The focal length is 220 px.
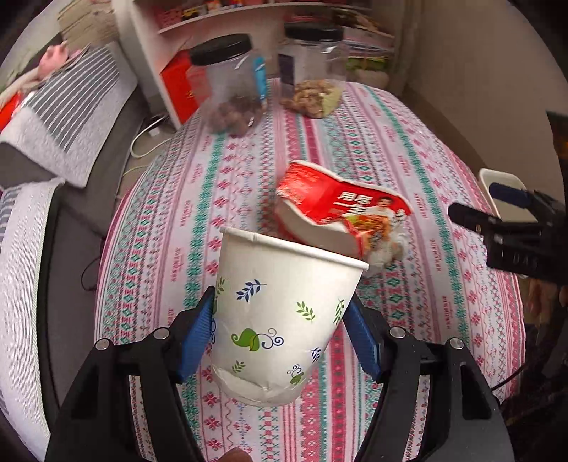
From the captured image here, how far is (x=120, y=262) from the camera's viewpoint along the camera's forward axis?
238 mm

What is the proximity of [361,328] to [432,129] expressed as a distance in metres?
1.022

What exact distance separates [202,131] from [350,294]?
0.380 metres

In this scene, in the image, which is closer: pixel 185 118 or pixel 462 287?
pixel 462 287

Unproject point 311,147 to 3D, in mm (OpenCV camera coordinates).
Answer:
(48, -131, 306)

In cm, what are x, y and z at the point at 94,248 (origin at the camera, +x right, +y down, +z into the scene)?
(-54.4, 3.9, 47.3)

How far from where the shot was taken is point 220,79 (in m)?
0.233

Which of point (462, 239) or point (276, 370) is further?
point (462, 239)

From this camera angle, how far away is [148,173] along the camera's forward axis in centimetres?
32.5

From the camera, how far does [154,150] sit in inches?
29.17

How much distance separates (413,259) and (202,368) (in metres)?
0.258

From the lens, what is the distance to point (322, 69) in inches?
10.25

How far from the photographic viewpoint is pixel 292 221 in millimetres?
197

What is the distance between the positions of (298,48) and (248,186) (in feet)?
0.735

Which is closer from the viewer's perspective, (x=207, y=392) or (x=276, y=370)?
(x=276, y=370)

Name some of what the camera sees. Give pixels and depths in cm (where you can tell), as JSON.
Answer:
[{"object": "crushed red instant-noodle bowl", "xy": [334, 213]}, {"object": "striped cushion", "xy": [67, 117]}, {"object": "patterned tablecloth", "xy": [408, 149], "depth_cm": 28.9}, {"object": "crumpled white tissue", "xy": [387, 252], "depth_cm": 19.4}]

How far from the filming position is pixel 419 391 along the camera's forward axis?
15.1 centimetres

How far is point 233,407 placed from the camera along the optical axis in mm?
161
